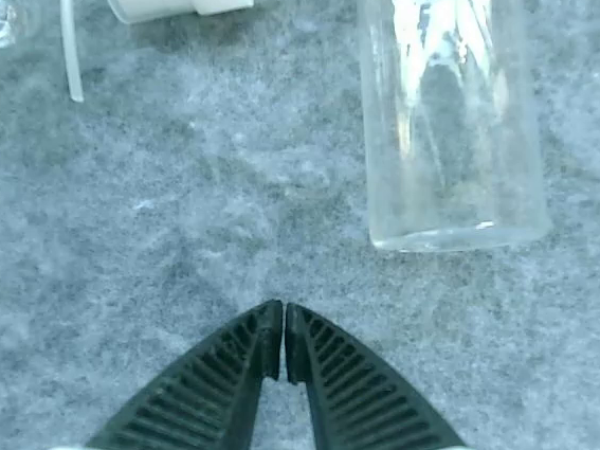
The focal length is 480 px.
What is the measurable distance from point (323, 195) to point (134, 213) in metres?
0.057

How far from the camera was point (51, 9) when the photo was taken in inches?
6.26

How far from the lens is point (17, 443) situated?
14.0cm

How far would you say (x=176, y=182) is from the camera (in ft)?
0.481

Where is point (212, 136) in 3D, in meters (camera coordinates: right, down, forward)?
(-0.027, -0.027, 0.147)

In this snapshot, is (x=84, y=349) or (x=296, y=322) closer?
(x=296, y=322)

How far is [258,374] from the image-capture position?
106mm

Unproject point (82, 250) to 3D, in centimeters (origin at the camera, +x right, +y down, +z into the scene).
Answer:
(-6.5, 0.8, 14.7)

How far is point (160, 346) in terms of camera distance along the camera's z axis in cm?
14.0

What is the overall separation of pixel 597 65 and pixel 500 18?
3.2 cm

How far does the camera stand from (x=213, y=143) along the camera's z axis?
0.483ft

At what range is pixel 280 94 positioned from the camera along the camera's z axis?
14.7 centimetres

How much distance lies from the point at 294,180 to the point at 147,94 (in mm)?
54

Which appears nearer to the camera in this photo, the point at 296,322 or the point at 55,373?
the point at 296,322

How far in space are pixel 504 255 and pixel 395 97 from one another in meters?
0.057

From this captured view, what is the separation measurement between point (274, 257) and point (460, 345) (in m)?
0.058

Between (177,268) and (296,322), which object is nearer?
(296,322)

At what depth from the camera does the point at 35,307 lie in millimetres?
145

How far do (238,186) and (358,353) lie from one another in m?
0.064

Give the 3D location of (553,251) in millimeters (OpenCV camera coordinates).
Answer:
(72, 8, 133)

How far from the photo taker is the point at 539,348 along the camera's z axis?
0.428 ft
